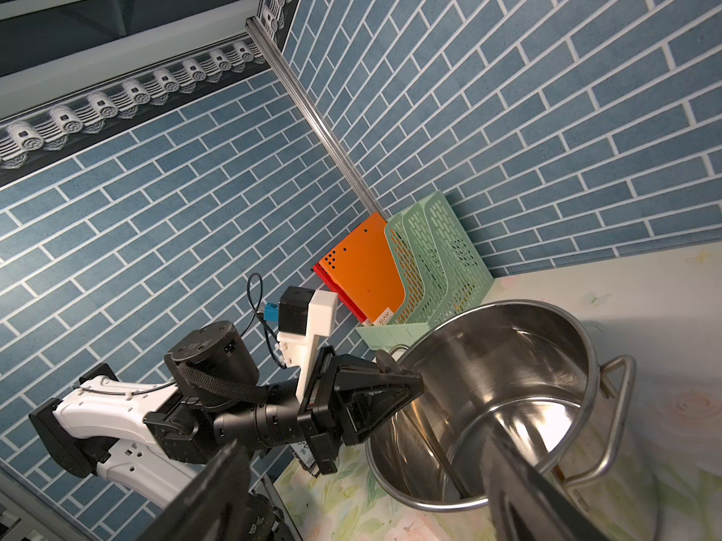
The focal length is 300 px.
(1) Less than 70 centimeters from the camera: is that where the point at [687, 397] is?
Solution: yes
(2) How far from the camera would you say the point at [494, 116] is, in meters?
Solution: 0.623 meters
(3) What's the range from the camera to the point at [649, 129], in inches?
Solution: 19.6 inches
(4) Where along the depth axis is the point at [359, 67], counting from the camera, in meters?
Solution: 0.755 meters
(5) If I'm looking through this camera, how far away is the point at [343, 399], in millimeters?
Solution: 273 millimeters
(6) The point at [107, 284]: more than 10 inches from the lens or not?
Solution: yes
